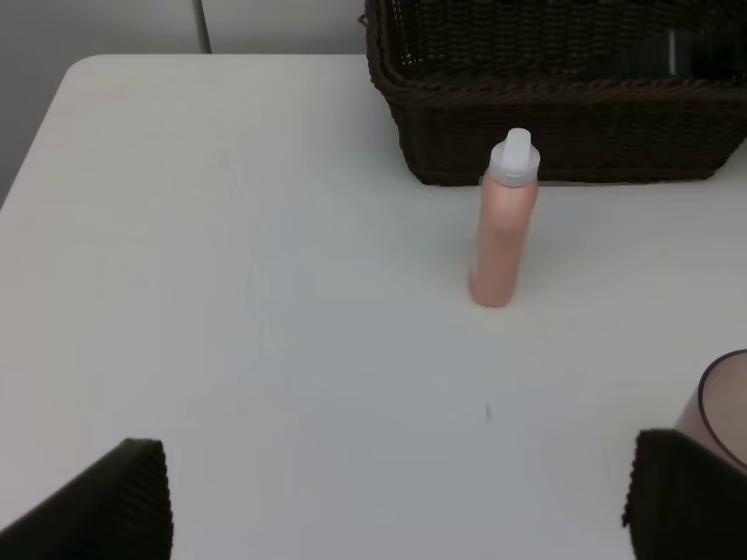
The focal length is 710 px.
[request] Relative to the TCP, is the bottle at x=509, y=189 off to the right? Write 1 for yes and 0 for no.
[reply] 1
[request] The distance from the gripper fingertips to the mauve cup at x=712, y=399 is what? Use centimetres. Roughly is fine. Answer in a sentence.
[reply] The mauve cup at x=712, y=399 is 25cm away.
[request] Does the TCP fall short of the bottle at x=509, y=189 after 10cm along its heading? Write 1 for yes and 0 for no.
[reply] 1
